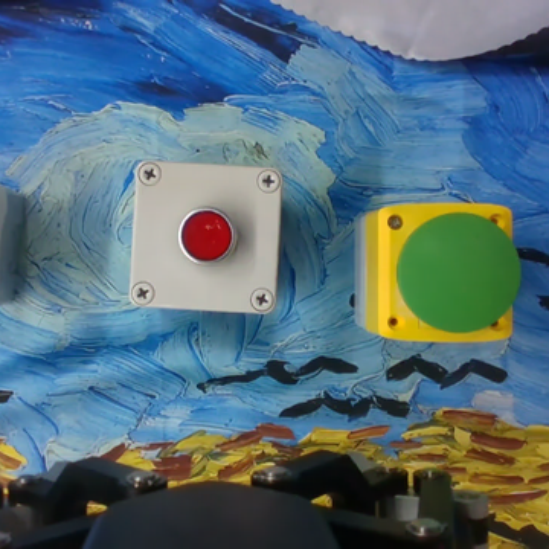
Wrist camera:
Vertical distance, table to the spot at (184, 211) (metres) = 0.082
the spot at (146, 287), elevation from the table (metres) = 0.080
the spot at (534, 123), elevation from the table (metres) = 0.000
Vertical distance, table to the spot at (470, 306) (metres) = 0.083
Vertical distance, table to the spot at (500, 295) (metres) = 0.083
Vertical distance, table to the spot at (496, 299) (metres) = 0.083
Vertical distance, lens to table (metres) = 0.418
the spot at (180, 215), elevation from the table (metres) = 0.082
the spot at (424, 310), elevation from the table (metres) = 0.082
